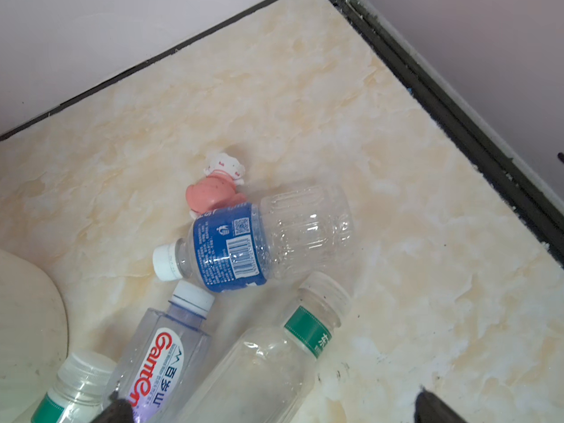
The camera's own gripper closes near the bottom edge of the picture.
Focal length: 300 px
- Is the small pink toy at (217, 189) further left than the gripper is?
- yes
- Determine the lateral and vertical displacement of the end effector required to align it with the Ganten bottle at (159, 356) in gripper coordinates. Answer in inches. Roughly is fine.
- 3 inches left / 3 inches down
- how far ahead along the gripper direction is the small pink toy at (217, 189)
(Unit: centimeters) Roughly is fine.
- 20 centimeters
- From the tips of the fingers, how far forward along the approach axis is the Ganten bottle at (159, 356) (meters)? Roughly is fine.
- 0.10 meters
